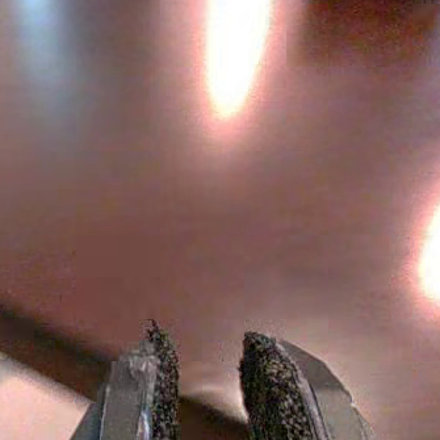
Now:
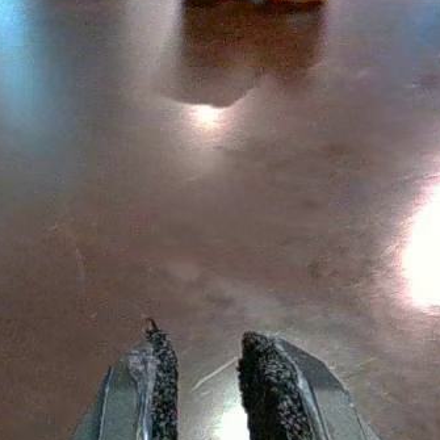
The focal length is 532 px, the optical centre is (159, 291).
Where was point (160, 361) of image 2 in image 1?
on the gripper
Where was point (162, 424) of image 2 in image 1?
on the gripper
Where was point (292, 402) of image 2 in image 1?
on the gripper
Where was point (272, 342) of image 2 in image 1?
on the gripper
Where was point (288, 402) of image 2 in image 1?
on the gripper
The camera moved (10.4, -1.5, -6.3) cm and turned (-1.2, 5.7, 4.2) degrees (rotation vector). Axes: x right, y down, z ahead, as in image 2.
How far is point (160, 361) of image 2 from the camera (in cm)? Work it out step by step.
In image 1: it moves with the camera, so can't triangulate
Depth ≈ 9.3 cm
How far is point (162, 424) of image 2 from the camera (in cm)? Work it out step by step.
In image 1: it moves with the camera, so can't triangulate
Depth ≈ 8.1 cm
